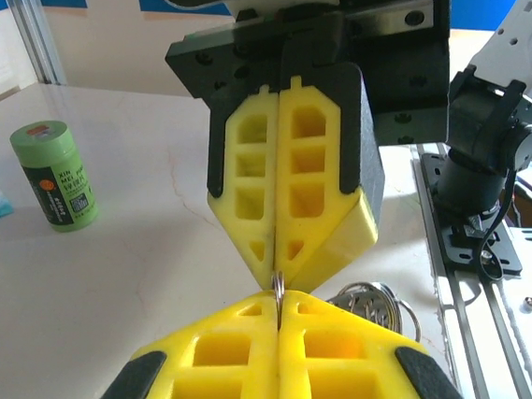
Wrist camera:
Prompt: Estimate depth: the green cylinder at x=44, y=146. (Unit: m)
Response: 0.329

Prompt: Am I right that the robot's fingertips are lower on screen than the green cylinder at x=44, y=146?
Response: yes

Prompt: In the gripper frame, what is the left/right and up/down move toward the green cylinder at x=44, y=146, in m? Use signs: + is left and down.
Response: (+0.211, +0.048)

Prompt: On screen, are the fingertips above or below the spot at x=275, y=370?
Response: above

